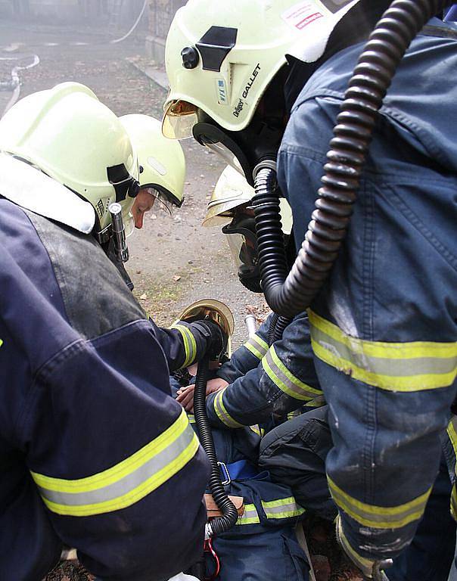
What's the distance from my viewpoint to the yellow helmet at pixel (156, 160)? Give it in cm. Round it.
239 centimetres.
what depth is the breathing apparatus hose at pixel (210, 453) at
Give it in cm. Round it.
About 210 centimetres from the camera.
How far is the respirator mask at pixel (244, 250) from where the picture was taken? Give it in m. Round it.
Approximately 2.32 metres.
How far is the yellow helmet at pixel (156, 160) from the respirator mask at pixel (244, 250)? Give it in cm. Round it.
approx 37 centimetres
